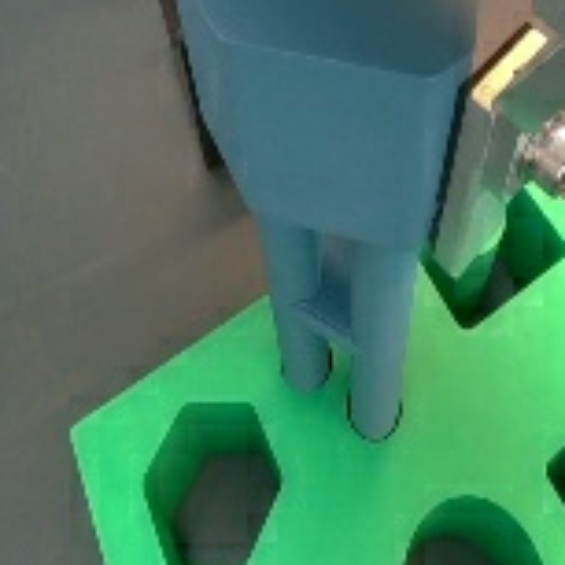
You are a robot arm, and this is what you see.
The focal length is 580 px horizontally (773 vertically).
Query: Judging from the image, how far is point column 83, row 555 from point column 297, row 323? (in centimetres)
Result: Approx. 13.9cm.
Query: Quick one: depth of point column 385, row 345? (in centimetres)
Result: Approx. 18.9cm.
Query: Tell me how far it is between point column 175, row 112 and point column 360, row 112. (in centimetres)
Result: Approx. 26.6cm.
